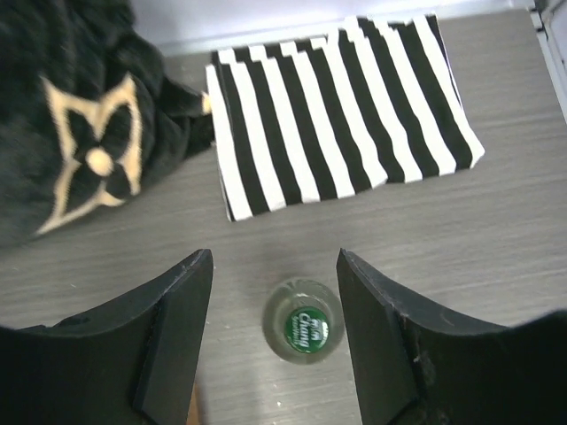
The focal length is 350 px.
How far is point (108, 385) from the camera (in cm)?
6.3
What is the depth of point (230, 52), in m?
0.419
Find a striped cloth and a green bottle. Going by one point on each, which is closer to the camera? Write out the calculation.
Striped cloth: at (345, 112), depth ≈ 39.7 cm
Green bottle: at (302, 322), depth ≈ 19.9 cm
Compare the depths: 19.9 < 39.7
Answer: green bottle
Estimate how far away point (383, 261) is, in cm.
37.2
